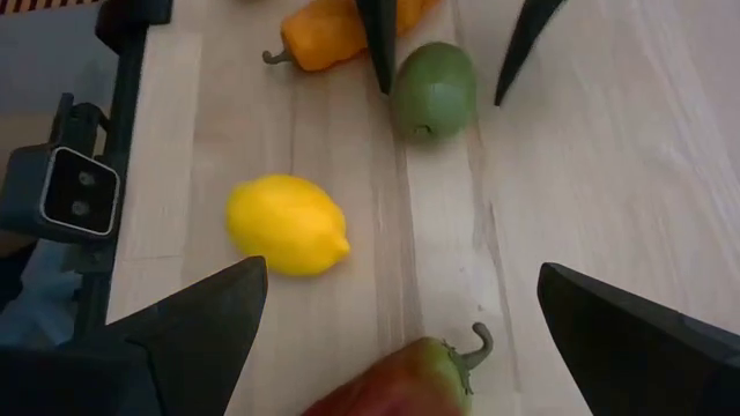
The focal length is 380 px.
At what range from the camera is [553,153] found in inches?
8.92

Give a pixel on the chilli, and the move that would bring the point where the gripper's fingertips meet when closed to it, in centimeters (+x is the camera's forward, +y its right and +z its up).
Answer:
(398, 379), offset (6.1, 0.1, -5.9)

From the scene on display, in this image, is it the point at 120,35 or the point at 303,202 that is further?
the point at 120,35

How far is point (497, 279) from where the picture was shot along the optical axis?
0.208 m

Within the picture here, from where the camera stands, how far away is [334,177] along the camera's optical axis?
0.765 ft

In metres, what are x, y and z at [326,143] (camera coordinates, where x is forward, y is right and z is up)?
(0.240, -0.030, 0.042)

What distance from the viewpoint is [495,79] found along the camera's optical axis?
244mm

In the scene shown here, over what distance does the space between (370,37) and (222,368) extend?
0.186 meters

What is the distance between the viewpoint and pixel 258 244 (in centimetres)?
18.7

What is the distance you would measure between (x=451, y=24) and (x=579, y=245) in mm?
168

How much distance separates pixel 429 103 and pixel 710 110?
178mm

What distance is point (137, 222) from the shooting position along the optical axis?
0.770ft

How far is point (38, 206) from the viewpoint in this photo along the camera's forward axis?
18.4cm

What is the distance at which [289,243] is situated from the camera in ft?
0.599

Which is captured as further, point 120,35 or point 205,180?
point 120,35

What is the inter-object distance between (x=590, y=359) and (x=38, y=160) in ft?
0.834

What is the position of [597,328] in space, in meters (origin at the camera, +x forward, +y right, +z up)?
(0.083, 0.050, -0.027)

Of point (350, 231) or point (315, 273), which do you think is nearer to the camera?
point (315, 273)
